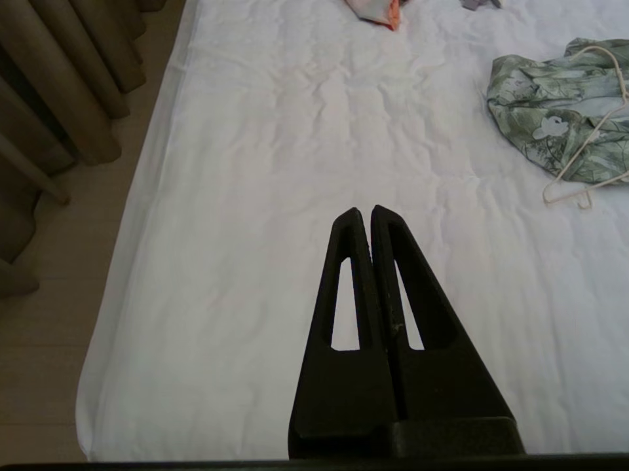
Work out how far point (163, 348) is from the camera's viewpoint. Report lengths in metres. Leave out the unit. 0.49
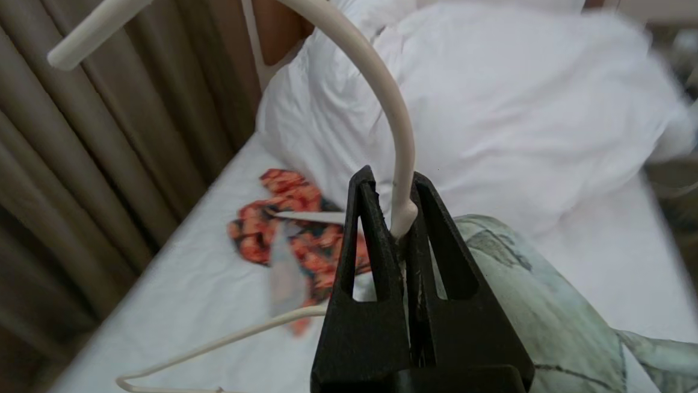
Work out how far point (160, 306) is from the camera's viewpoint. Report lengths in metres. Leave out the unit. 0.88
